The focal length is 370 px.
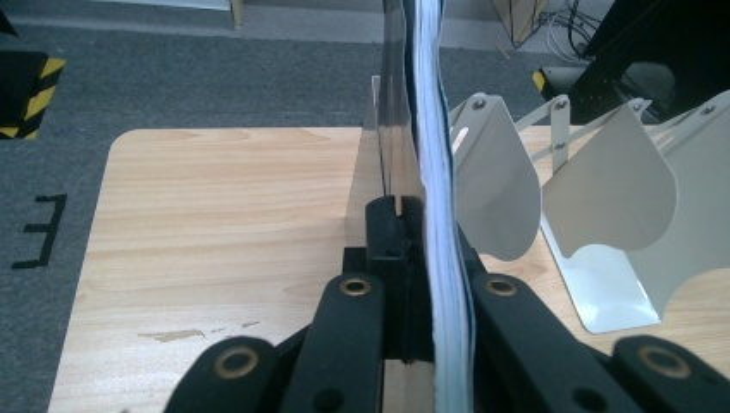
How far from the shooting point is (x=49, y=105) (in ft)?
3.781

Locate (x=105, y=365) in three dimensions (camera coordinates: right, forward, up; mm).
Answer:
(-190, 271, -117)

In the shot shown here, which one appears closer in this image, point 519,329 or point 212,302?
point 519,329

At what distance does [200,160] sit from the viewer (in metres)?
0.373

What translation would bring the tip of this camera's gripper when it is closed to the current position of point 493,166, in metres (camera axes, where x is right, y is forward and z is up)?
(0.083, 0.159, 0.036)

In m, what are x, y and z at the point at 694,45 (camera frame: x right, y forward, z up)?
(1.158, 1.298, 0.562)

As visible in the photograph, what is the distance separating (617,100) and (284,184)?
1604mm

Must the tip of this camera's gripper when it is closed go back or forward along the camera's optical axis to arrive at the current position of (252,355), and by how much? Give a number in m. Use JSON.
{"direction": "back", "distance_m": 0.054}

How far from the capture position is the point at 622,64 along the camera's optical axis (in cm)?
137.7

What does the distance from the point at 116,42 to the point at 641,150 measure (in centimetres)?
161.4

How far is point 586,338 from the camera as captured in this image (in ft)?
1.125

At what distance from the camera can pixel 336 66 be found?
143.0 centimetres

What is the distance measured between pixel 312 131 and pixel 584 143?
271 mm

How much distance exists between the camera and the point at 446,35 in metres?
1.636

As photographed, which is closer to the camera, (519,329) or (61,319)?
(519,329)

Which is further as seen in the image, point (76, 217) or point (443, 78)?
point (443, 78)

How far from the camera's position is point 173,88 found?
49.52 inches

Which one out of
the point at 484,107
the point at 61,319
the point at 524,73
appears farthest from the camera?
the point at 524,73

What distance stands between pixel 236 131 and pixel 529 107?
4.525 feet

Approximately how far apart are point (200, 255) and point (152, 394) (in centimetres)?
11.0

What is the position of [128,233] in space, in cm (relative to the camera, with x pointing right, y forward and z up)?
(-20.6, 32.4, -2.4)

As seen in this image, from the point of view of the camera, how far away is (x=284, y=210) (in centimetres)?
35.9

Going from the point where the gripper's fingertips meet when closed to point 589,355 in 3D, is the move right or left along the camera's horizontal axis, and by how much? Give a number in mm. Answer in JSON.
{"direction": "right", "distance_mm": 22}

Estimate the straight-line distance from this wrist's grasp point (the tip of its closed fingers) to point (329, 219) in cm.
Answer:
25.3

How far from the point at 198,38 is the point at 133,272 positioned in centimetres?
135.6

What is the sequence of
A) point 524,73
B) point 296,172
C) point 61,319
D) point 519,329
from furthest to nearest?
1. point 524,73
2. point 61,319
3. point 296,172
4. point 519,329

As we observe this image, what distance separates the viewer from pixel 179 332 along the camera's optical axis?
289 millimetres
